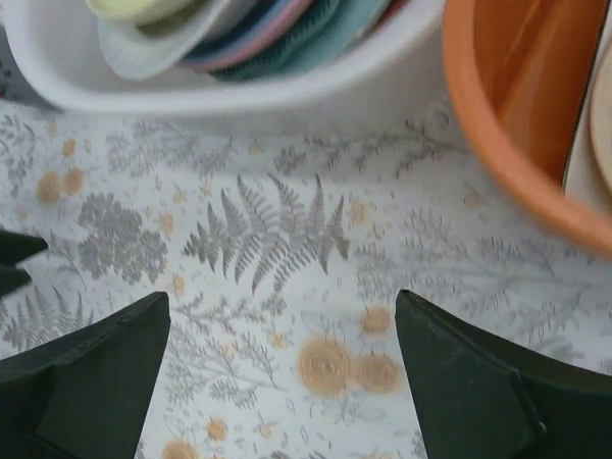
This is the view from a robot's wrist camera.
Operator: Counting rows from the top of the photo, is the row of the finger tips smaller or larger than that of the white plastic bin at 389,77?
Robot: larger
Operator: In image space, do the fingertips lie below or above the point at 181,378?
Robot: above
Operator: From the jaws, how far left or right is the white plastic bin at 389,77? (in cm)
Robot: right by 4.5 centimetres
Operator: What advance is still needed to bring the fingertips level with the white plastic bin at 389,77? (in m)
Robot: 0.085 metres
